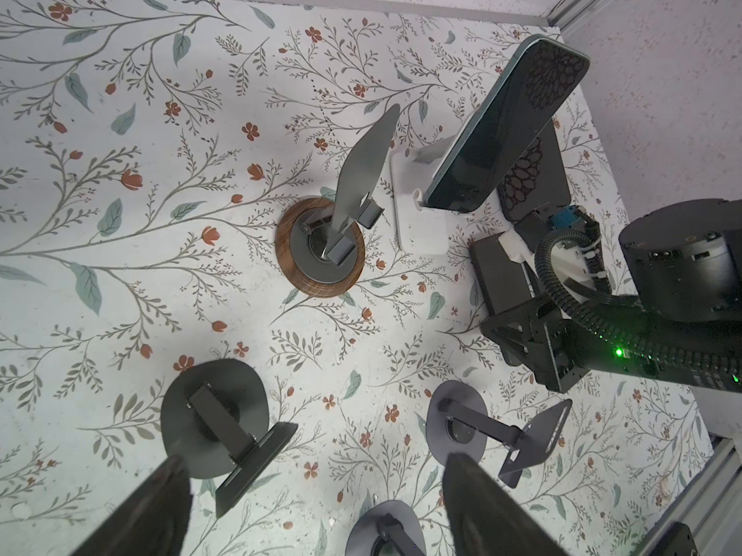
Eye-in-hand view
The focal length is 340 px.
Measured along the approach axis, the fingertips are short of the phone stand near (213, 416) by 0.12 m.
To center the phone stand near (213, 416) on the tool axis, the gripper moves 0.07 m to the left and 0.10 m down.
